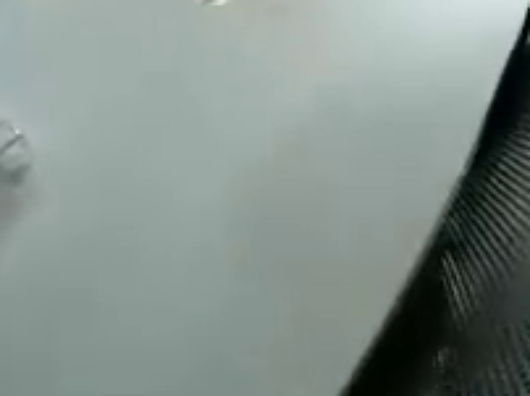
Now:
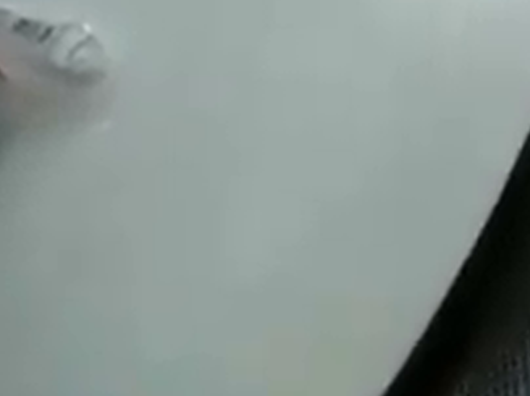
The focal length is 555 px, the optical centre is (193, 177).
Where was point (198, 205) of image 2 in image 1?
[112, 302]
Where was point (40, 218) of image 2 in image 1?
out of view
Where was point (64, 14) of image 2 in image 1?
out of view
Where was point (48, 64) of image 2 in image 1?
out of view
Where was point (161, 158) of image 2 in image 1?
[80, 255]
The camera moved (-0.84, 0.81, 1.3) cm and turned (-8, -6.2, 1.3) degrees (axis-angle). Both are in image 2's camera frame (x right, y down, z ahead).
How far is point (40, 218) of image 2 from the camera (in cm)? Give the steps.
Same point in image 1: out of view, so can't triangulate
Depth ≈ 20.4 cm
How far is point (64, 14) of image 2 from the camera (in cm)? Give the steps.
Same point in image 1: out of view, so can't triangulate
Depth ≈ 26.7 cm
